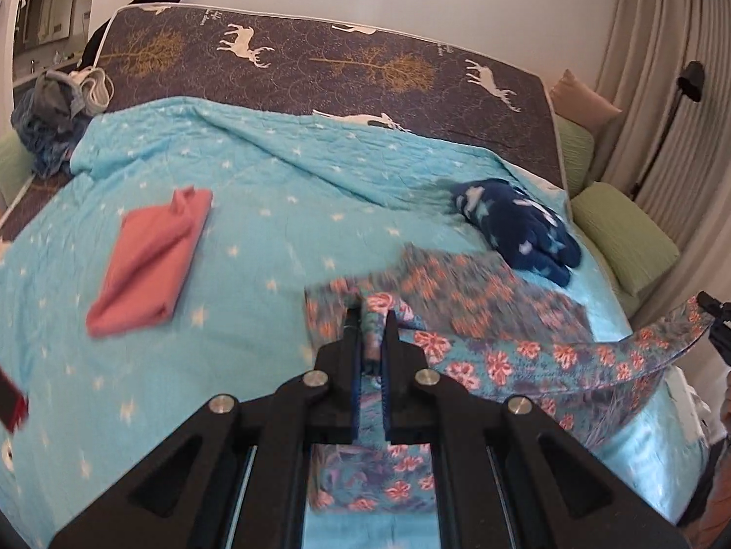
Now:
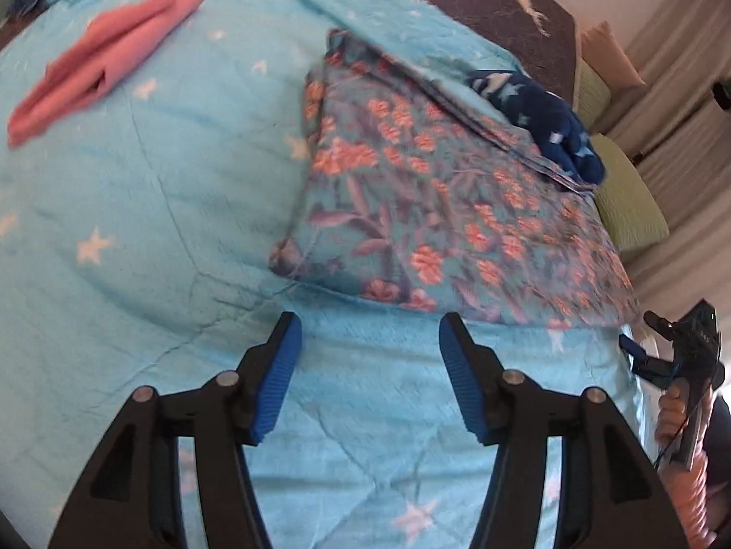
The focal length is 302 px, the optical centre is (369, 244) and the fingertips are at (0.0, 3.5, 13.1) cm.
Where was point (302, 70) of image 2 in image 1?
[301, 281]
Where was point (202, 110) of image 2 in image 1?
[242, 335]
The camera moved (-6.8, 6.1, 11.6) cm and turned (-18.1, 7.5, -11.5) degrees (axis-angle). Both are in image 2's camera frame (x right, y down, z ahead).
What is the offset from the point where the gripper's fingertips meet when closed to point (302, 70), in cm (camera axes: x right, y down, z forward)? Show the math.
In image 1: (301, 281)
Lens distortion: too large to triangulate
Estimated depth ≈ 23.3 cm
Right of the camera ≈ -6.0 cm
Down from the camera ≈ -15.5 cm
From the fingertips = (right, down, depth) - fingertips = (-6.0, -15.5, 23.3) - (0.0, 3.5, 13.1) = (-6.0, -19.0, 10.2) cm
Between the fingers? no
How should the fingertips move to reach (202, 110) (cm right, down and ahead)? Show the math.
In image 1: (242, 335)
Lens distortion: too large to triangulate
Estimated depth ≈ 16.4 cm
Right of the camera ≈ -11.1 cm
Down from the camera ≈ -8.9 cm
From the fingertips = (right, down, depth) - fingertips = (-11.1, -8.9, 16.4) - (0.0, 3.5, 13.1) = (-11.1, -12.4, 3.3) cm
Between the fingers? no
